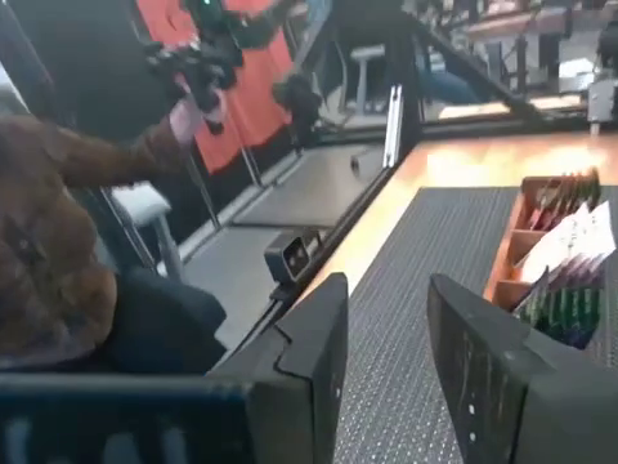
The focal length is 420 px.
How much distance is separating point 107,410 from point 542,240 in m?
0.39

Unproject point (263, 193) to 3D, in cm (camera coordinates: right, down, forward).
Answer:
(-30.4, -25.8, 289.8)

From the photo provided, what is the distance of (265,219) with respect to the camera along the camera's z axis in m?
2.51

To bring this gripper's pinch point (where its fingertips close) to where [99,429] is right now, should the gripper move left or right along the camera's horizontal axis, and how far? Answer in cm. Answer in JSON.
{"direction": "left", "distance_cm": 3.8}

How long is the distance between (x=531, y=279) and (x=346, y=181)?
2.40m

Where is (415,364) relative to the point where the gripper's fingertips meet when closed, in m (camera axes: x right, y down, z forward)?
(0.067, 0.089, 0.228)

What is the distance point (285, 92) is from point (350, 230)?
15.49 inches

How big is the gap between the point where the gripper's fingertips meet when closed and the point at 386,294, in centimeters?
32.9

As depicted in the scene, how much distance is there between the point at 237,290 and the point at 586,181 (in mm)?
1669

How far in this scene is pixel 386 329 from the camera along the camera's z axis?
38.0cm

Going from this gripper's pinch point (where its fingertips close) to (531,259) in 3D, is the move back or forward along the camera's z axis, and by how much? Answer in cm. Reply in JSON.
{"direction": "forward", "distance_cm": 23.3}

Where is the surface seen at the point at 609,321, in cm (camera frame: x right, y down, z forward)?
(24.3, 7.2, 31.7)

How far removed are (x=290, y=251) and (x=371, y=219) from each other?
0.500 feet

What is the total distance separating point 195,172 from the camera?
2503mm

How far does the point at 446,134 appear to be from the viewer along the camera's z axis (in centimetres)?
75.6

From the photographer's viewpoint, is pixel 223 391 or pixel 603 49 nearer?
pixel 223 391

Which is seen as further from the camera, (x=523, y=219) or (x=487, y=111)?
(x=487, y=111)

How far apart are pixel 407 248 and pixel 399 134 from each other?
314 mm

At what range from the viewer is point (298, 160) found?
3.30 meters

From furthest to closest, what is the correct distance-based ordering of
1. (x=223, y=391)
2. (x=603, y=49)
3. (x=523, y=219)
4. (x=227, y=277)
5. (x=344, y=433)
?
(x=227, y=277) → (x=603, y=49) → (x=523, y=219) → (x=344, y=433) → (x=223, y=391)

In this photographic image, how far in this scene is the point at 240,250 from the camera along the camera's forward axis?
2.25m

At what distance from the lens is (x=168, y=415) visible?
37 millimetres

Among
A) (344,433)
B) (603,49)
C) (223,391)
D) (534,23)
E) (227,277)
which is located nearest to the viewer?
(223,391)

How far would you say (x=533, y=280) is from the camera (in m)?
0.32

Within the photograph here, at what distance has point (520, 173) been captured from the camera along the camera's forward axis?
22.76 inches

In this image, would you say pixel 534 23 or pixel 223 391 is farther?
pixel 534 23

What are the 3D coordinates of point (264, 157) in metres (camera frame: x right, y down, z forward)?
(-0.307, -0.522, 3.002)
